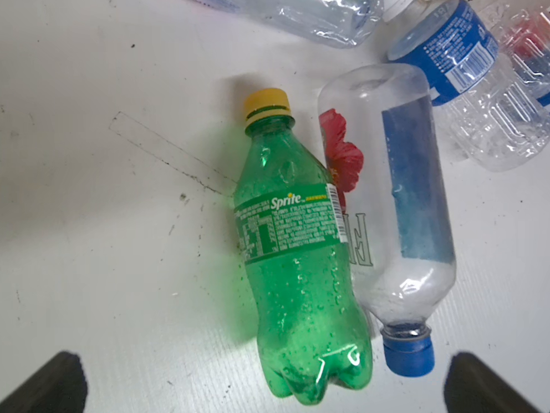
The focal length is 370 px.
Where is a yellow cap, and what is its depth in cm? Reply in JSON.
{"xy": [265, 104], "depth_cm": 22.8}
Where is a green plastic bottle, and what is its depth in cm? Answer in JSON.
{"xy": [314, 342], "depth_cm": 18.1}
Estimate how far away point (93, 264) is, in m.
0.21
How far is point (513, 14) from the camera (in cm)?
28.2
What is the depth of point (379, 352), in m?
0.27
